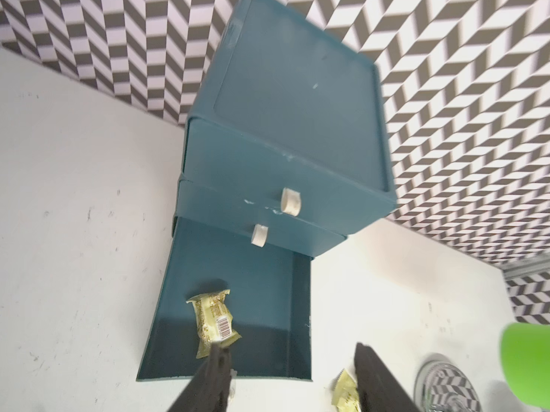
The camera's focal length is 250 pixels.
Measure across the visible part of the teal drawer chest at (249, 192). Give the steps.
Actual size ≈ 19.3 cm
Endpoints: (179, 178), (380, 218)
Size in the image = √((380 − 179)² + (218 − 178)²) = 205 px
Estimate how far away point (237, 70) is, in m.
0.206
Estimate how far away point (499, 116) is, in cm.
36.1
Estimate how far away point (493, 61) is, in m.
0.308
